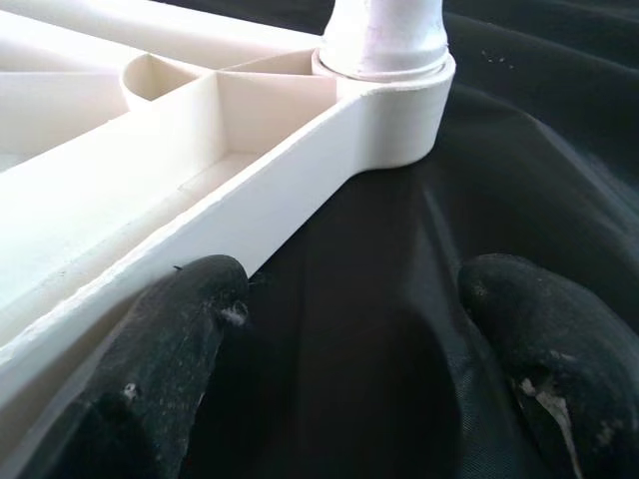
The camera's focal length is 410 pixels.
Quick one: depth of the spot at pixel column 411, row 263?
Approximately 128mm.
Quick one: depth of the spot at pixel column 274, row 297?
Approximately 117mm.
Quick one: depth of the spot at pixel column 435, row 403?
Approximately 91mm.
